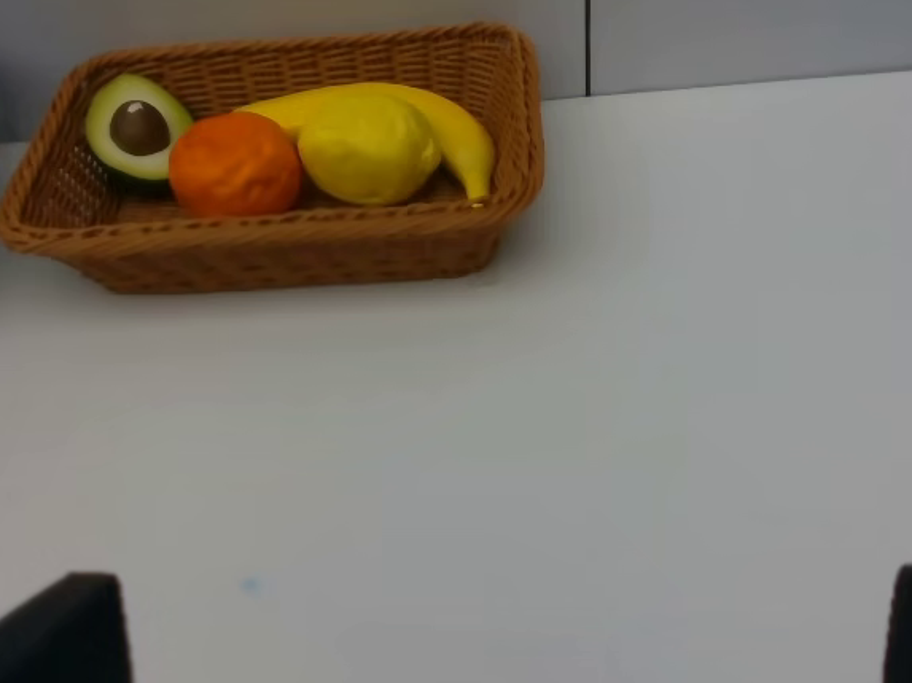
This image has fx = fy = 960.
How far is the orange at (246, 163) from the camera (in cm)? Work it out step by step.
Real span ≈ 7.2 cm
Edge pixels: (171, 163), (301, 163)
Span in pixels = 301 − 171 = 130 px
Distance = focal length × real span / span in pixels = 960 × 7.2 / 130 = 53.2 cm
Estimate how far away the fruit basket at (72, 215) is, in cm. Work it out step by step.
Real span ≈ 29.6 cm
Edge pixels: (10, 183), (542, 145)
Span in pixels = √((542 − 10)² + (183 − 145)²) = 533 px
Distance = focal length × real span / span in pixels = 960 × 29.6 / 533 = 53.3 cm
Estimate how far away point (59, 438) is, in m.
0.499
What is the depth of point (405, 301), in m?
0.547
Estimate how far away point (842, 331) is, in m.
0.502
